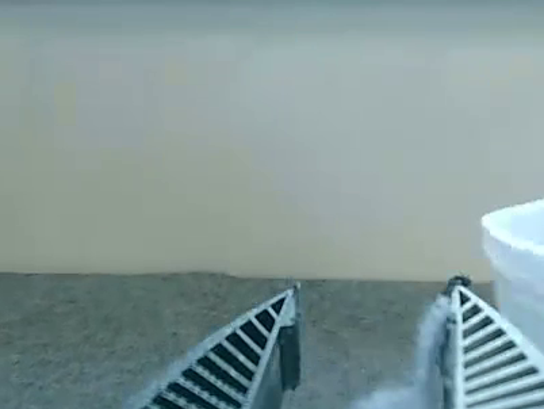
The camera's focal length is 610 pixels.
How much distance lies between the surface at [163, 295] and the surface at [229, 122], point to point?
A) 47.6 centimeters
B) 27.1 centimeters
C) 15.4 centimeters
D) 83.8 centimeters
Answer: C) 15.4 centimeters
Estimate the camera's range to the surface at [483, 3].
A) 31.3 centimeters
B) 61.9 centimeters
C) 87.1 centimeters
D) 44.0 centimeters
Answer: D) 44.0 centimeters
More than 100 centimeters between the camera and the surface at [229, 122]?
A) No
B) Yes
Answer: A) No
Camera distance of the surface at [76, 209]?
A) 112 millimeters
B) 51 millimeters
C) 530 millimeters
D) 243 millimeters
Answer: C) 530 millimeters
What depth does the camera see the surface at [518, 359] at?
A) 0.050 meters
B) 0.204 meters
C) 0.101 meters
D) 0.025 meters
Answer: C) 0.101 meters
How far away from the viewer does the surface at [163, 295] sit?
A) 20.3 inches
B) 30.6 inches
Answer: A) 20.3 inches
